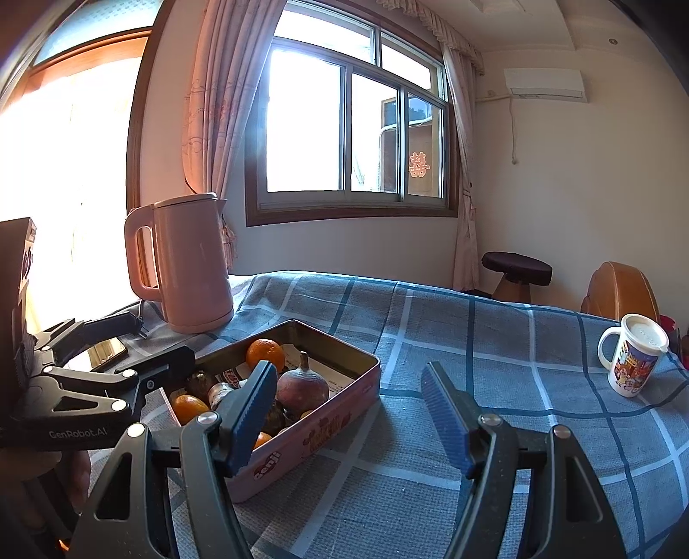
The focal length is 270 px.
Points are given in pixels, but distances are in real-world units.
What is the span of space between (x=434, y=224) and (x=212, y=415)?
7.106 ft

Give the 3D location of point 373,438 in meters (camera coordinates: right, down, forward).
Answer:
(0.025, 0.133, 0.221)

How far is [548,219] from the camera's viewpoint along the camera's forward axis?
1.734 metres

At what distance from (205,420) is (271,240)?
1218 mm

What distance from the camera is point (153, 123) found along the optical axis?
2.225 feet

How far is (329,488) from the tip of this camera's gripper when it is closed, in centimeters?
12.3

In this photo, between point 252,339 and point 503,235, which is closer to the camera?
point 252,339

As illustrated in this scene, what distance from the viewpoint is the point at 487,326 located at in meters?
0.361

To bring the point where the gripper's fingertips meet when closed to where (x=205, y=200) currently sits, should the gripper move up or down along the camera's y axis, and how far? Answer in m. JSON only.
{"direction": "up", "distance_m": 0.190}

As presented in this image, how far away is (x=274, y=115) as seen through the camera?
1080 millimetres

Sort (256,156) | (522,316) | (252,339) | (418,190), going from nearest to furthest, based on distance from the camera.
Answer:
(252,339) < (522,316) < (256,156) < (418,190)

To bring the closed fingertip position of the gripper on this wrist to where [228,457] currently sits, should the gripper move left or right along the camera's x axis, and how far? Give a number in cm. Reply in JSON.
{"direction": "left", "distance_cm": 3.8}

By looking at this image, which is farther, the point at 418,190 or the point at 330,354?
the point at 418,190

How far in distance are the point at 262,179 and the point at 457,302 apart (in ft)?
3.548

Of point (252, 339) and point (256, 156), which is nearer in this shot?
point (252, 339)

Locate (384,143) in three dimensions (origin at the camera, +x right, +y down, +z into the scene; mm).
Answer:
(258, -1056, 1600)

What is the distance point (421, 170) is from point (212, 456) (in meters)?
2.247

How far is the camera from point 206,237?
383 millimetres

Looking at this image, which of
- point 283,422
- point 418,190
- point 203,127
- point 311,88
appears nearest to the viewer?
point 283,422

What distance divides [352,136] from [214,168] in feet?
2.919

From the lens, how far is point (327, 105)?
1.243 meters

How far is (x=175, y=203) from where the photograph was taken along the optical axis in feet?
1.068

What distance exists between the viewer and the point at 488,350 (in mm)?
337

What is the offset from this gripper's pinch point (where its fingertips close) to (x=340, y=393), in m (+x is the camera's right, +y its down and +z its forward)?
(-0.007, 0.048, 0.090)

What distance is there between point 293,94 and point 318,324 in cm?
133.6

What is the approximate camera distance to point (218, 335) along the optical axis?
0.390m

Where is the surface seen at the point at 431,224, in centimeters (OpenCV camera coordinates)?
(67.2, -57.2, 198.4)
